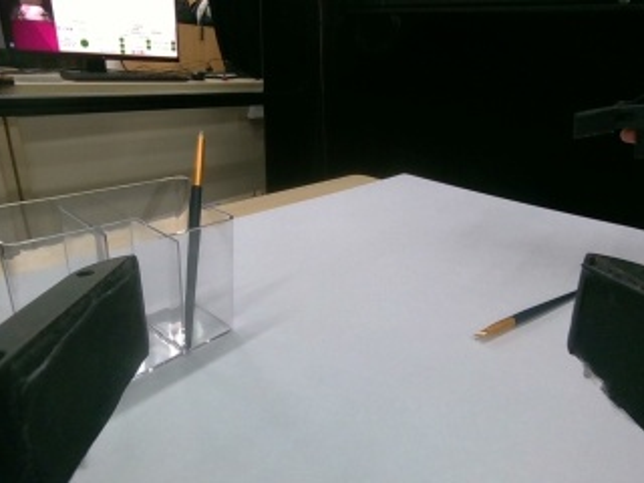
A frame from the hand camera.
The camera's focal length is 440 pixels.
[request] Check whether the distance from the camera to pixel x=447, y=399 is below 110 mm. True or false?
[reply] False
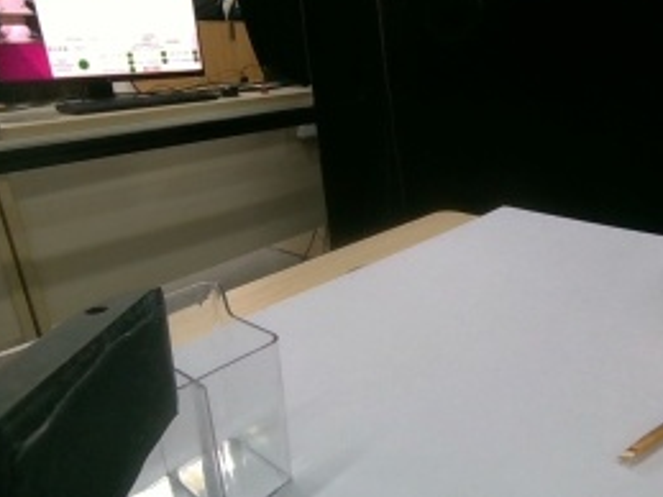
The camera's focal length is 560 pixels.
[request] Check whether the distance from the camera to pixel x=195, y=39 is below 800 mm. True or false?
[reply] False
